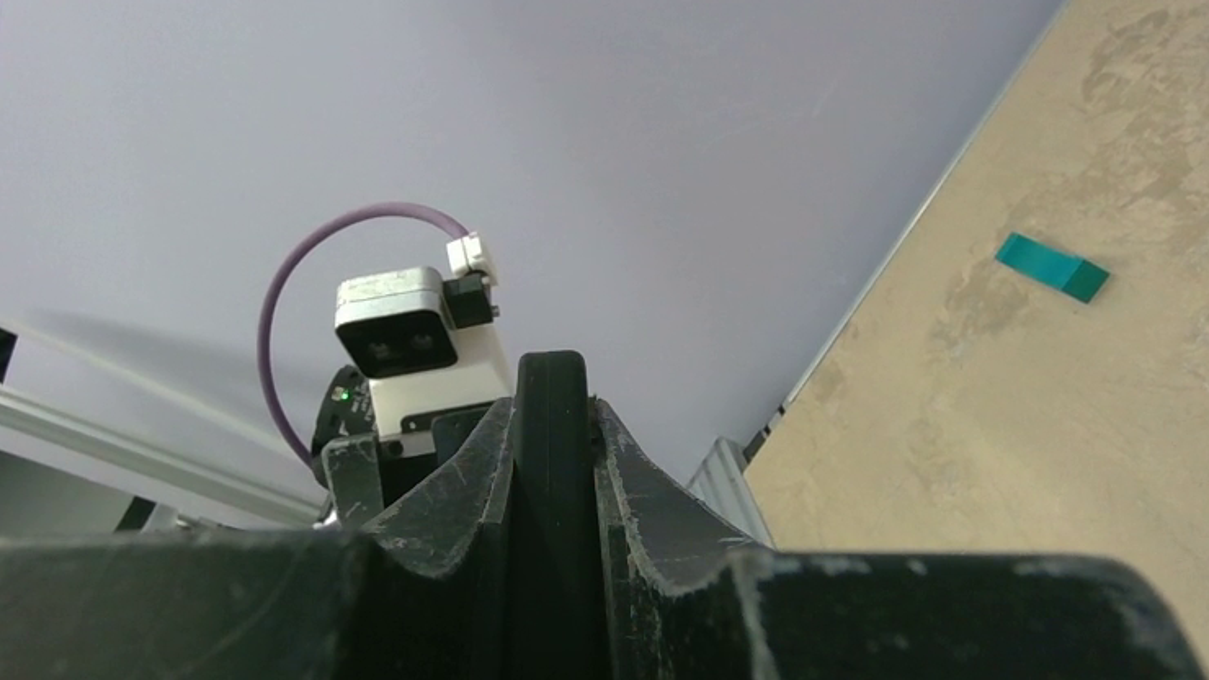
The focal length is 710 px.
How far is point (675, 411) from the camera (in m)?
0.86
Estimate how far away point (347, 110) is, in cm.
72.8
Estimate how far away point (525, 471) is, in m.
0.11
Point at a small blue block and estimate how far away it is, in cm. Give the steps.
Position in the image: (1056, 268)
Endpoints: (1004, 243), (1100, 288)
Size in pixels = √((1100 − 1004)² + (288 − 243)²) = 106 px
Actual size ≈ 7.4 cm
Depth = focal length × actual size / size in pixels = 710 × 7.4 / 106 = 49.6 cm
